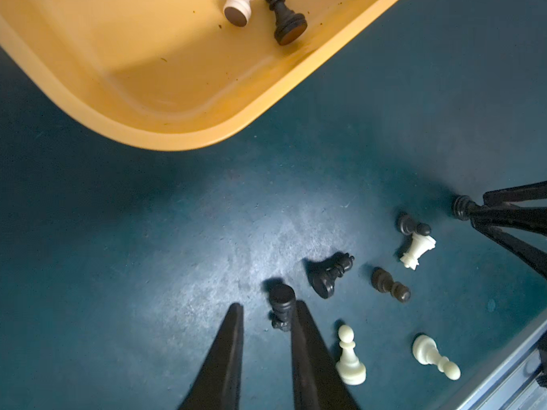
If the robot visits the toppled white pawn at <425, 348> first and then the cream-white turned pawn at <236, 10>, which way does it travel between them, left or right?
left
Which side of the toppled white pawn at <425, 348>, left or right from the camera's view, can a gripper come in from sideways with no risk of bumping the cream-white turned pawn at <236, 10>?
right
If a scanner read this picture from top to bottom, which of the toppled white pawn at <425, 348> or the cream-white turned pawn at <236, 10> would get scanned last?
the toppled white pawn
If a portrait-mode effect kept the foreground crisp and blurred the background, which of the toppled white pawn at <425, 348> or the cream-white turned pawn at <236, 10> would end up sharper?
the cream-white turned pawn
